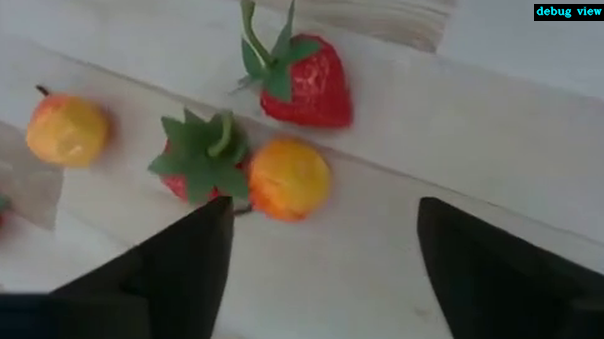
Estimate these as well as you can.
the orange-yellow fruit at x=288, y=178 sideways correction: Left: 0.4 in.
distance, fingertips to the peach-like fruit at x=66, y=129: 4.6 in.
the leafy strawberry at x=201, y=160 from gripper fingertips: 2.2 in.
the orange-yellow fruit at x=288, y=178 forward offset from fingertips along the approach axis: 1.1 in.
